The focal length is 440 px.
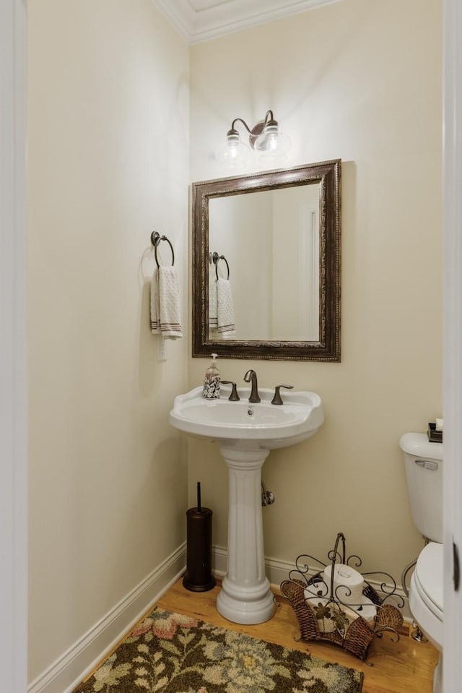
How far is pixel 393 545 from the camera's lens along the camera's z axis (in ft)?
6.35

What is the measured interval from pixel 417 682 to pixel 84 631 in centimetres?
123

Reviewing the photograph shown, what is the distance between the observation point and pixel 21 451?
72cm

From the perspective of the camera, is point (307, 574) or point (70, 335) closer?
point (70, 335)

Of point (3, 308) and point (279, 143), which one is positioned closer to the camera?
point (3, 308)

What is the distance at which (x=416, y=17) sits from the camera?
1848 millimetres

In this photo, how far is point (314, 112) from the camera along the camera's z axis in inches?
80.8

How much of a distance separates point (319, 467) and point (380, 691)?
0.85 m

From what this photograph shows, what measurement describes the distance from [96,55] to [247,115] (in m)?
0.82

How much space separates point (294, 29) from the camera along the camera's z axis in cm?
211

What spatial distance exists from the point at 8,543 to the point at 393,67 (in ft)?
7.23

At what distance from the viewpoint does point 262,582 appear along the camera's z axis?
1.98 metres

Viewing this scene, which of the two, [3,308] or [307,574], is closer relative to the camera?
[3,308]

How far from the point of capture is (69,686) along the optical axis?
5.03ft

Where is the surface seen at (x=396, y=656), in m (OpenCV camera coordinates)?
(0.65, 1.21, 1.71)

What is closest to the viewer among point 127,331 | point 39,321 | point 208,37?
point 39,321

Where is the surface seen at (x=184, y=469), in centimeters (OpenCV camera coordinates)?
(-25, 66, 236)

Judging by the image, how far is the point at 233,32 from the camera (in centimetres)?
223

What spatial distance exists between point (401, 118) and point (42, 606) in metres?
2.32

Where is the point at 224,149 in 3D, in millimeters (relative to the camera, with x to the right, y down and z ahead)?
(-35, -996, 2209)

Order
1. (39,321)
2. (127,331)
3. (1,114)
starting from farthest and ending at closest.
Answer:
(127,331)
(39,321)
(1,114)

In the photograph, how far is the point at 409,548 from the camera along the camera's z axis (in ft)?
6.25

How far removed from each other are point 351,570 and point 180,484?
0.93 meters
